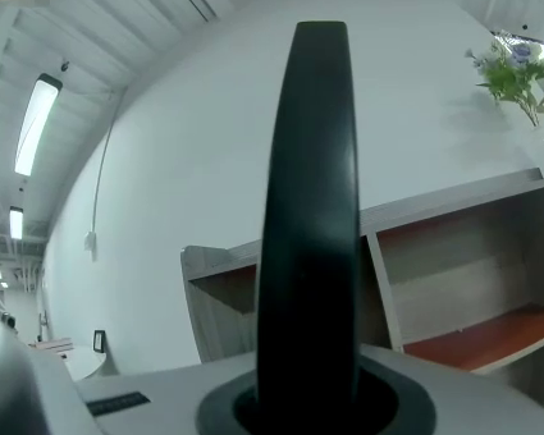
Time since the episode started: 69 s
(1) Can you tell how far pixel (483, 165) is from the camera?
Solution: About 0.240 m from the camera.
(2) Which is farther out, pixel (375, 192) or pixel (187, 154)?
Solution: Pixel (187, 154) is further.
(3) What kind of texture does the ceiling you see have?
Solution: Parallel ridges
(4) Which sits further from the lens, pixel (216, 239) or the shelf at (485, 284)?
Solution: It would be pixel (216, 239).
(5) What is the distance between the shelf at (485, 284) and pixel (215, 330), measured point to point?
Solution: They're about 0.515 m apart.
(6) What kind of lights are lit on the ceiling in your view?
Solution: Long, bright white tube-style lights are lit on the ceiling.
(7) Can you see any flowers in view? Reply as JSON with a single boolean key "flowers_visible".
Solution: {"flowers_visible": true}
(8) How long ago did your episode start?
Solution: The episode started 69 s ago.
